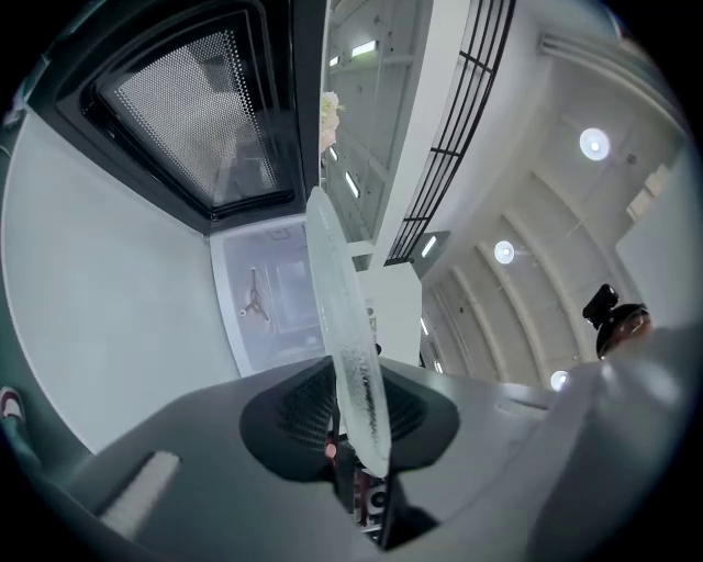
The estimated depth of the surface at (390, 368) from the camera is 86 millimeters.
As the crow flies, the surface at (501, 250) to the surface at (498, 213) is 1163 millimeters.
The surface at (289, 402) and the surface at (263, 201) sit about 286 millimeters from each other.
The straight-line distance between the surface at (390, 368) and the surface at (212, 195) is 305 millimeters.
